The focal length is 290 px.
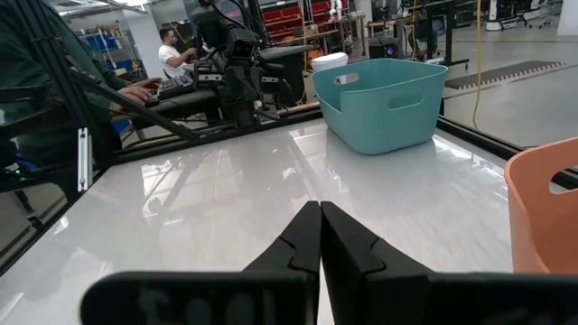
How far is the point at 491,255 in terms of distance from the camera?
281 mm

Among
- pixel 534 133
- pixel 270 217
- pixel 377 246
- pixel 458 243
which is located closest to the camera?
pixel 377 246

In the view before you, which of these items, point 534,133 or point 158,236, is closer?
point 158,236

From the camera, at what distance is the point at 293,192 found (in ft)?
1.520

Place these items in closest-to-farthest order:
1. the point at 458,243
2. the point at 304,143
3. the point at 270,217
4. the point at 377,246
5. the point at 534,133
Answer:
the point at 377,246 < the point at 458,243 < the point at 270,217 < the point at 304,143 < the point at 534,133

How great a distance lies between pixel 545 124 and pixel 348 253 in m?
2.800

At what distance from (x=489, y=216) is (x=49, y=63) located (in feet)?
2.778

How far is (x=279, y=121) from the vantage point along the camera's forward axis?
0.773m

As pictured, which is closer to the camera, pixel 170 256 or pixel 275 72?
pixel 170 256

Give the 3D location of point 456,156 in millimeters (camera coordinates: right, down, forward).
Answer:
(257, -11, 457)

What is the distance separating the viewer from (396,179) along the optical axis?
43.6 cm

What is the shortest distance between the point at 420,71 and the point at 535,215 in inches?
17.18

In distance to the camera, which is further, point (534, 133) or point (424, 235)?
point (534, 133)

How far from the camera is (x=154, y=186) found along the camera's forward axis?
58.5 cm

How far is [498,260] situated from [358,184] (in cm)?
20.4

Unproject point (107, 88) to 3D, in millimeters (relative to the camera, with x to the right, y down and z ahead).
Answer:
(-455, -186, 713)

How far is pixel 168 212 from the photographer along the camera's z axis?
48.6 centimetres

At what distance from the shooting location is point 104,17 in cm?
378.1

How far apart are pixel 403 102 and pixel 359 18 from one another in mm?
3719

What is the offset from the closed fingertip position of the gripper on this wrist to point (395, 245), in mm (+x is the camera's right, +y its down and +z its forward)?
(102, 71, 212)

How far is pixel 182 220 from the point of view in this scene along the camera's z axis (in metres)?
0.455

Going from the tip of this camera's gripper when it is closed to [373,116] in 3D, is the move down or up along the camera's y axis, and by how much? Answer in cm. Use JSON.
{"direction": "up", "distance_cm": 9.6}

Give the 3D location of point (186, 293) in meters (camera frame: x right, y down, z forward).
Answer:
(-0.012, 0.015, 0.034)

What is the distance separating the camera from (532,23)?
4663 mm

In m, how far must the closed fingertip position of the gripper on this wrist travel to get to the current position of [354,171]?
0.387

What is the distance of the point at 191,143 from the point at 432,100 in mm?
566

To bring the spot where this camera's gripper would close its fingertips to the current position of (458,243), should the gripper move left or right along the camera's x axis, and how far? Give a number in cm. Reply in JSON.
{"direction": "right", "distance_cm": 16.1}
